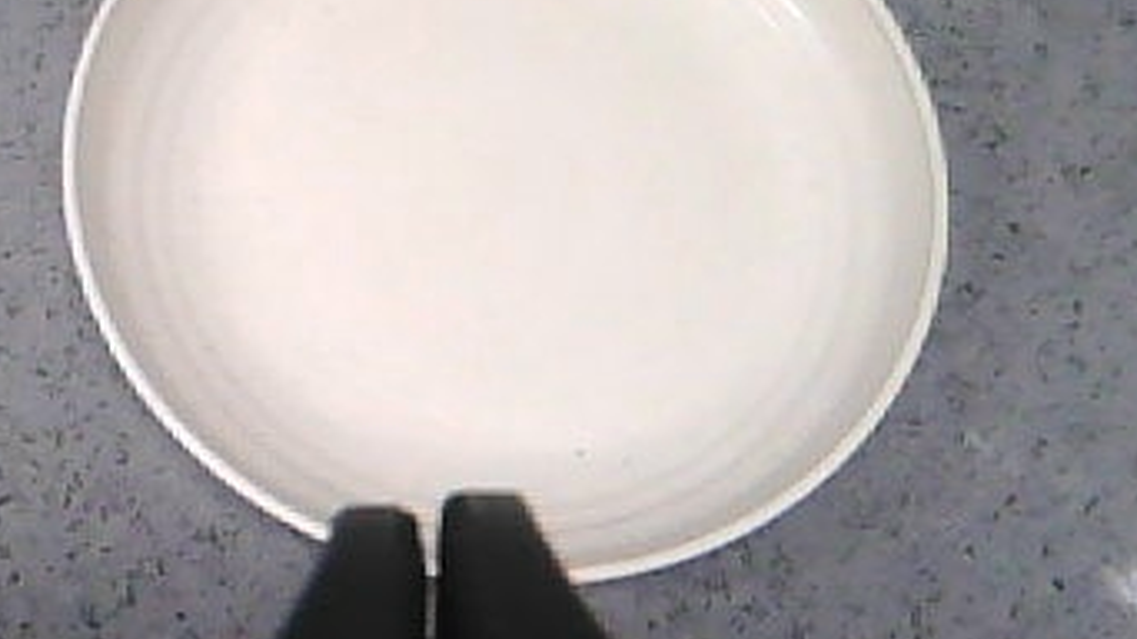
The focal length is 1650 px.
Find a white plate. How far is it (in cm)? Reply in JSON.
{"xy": [503, 151], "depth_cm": 38.6}
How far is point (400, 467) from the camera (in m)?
0.35
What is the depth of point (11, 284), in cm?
37.5
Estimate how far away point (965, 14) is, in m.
0.43
